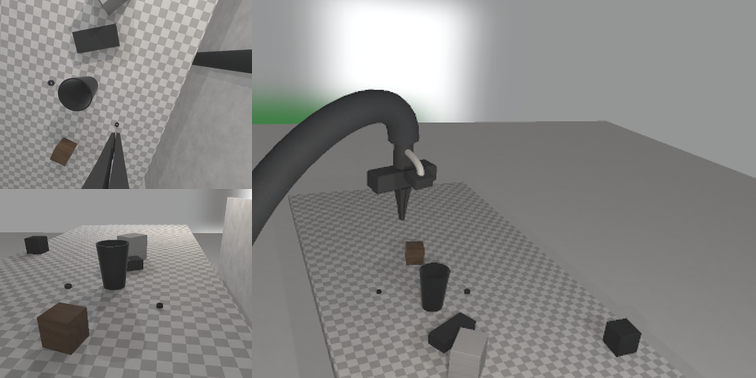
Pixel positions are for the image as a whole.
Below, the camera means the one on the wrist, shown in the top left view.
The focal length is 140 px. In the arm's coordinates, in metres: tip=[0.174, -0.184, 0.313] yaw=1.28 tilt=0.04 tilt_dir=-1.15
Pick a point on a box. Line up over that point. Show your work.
Box: pixel (96, 38)
Going straight down, the gripper lands at: (126, 82)
Offset right in the picture: about -0.074 m
Offset up in the picture: about 0.119 m
Picture right, in the arm's axes = (cos(yaw), sin(yaw)) = (cos(1.28), sin(1.28)) = (0.287, 0.958)
Picture up, in the arm's axes = (-sin(yaw), cos(yaw)) = (-0.958, 0.287)
Move = offset right * picture right + offset up * picture up = -0.074 * (0.287, 0.958) + 0.119 * (-0.958, 0.287) = (-0.135, -0.037) m
Goal = tip + move = (0.174, -0.184) + (-0.135, -0.037) = (0.039, -0.221) m
Length of the move = sqrt((-0.135)^2 + (-0.037)^2) = 0.140 m
Lined up to begin with (within 0.02 m)? 0.140 >= 0.02, so no
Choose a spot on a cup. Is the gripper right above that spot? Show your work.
Cup: pixel (77, 92)
Going straight down, the gripper lands at: (126, 82)
Offset right in the picture: about -0.137 m
Offset up in the picture: about -0.024 m
Picture right, in the arm's axes = (cos(yaw), sin(yaw)) = (cos(1.28), sin(1.28)) = (0.287, 0.958)
Picture up, in the arm's axes = (-sin(yaw), cos(yaw)) = (-0.958, 0.287)
Move = offset right * picture right + offset up * picture up = -0.137 * (0.287, 0.958) + (-0.024) * (-0.958, 0.287) = (-0.016, -0.138) m
Goal = tip + move = (0.174, -0.184) + (-0.016, -0.138) = (0.158, -0.322) m
Length of the move = sqrt((-0.016)^2 + (-0.138)^2) = 0.139 m
Lined up (within 0.02 m)? 0.139 >= 0.02, so no
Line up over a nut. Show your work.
Nut: pixel (116, 125)
Going straight down, the gripper lands at: (126, 82)
Offset right in the picture: about -0.031 m
Offset up in the picture: about -0.144 m
Picture right, in the arm's axes = (cos(yaw), sin(yaw)) = (cos(1.28), sin(1.28)) = (0.287, 0.958)
Picture up, in the arm's axes = (-sin(yaw), cos(yaw)) = (-0.958, 0.287)
Move = offset right * picture right + offset up * picture up = -0.031 * (0.287, 0.958) + (-0.144) * (-0.958, 0.287) = (0.129, -0.071) m
Goal = tip + move = (0.174, -0.184) + (0.129, -0.071) = (0.303, -0.255) m
Length of the move = sqrt(0.129^2 + (-0.071)^2) = 0.147 m
Lined up to begin with (within 0.02 m)? 0.147 >= 0.02, so no
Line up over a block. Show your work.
Block: pixel (63, 151)
Going straight down, the gripper lands at: (126, 82)
Offset right in the picture: about -0.192 m
Offset up in the picture: about -0.210 m
Picture right, in the arm's axes = (cos(yaw), sin(yaw)) = (cos(1.28), sin(1.28)) = (0.287, 0.958)
Picture up, in the arm's axes = (-sin(yaw), cos(yaw)) = (-0.958, 0.287)
Move = offset right * picture right + offset up * picture up = -0.192 * (0.287, 0.958) + (-0.210) * (-0.958, 0.287) = (0.146, -0.244) m
Goal = tip + move = (0.174, -0.184) + (0.146, -0.244) = (0.320, -0.428) m
Length of the move = sqrt(0.146^2 + (-0.244)^2) = 0.284 m
Lined up to begin with (within 0.02 m)? 0.284 >= 0.02, so no
